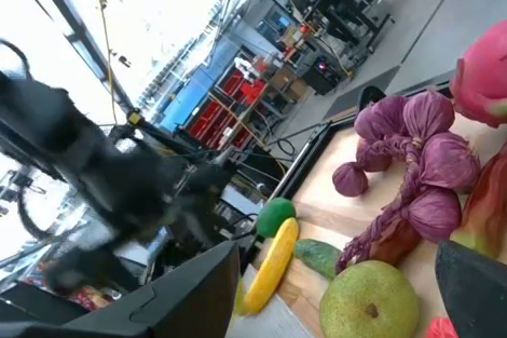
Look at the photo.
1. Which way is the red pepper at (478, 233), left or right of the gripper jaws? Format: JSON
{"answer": "right"}
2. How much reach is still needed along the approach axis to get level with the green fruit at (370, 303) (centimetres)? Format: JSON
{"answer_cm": 12.4}
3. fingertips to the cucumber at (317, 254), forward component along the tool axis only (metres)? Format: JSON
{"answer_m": 0.278}
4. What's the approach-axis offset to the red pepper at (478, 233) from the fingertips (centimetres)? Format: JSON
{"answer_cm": 13.3}
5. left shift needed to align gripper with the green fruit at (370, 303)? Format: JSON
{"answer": false}
